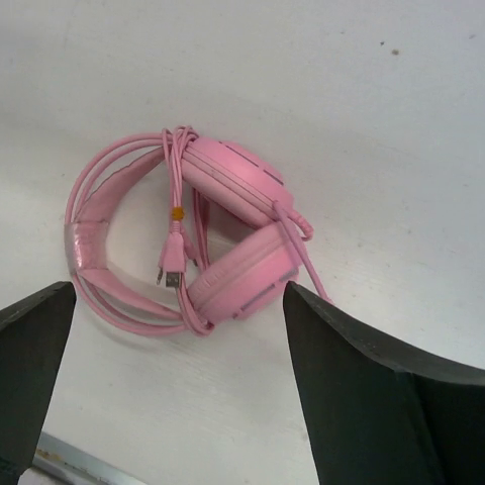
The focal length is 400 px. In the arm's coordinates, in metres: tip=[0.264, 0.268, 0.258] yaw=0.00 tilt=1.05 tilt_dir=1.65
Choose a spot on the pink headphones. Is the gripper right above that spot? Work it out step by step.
Pink headphones: pixel (239, 283)
Going straight down, the gripper lands at: (212, 302)
Offset right in the picture ≈ 0.021 m
Offset up in the picture ≈ 0.014 m
Picture right, in the arm's axes = (cos(yaw), sin(yaw)) = (cos(0.00), sin(0.00)) = (1.000, 0.000)
Picture up, in the arm's axes = (-sin(yaw), cos(yaw)) = (0.000, 1.000)
Move = offset right · picture right + offset up · picture up = 0.021 · (1.000, 0.000) + 0.014 · (0.000, 1.000) = (0.021, 0.014) m
Target = tip + move = (0.264, 0.268) + (0.021, 0.014) = (0.285, 0.282) m
Length of the move = √(0.021² + 0.014²) = 0.025 m
Lined up (within 0.02 m)? 0.025 ≥ 0.02, so no
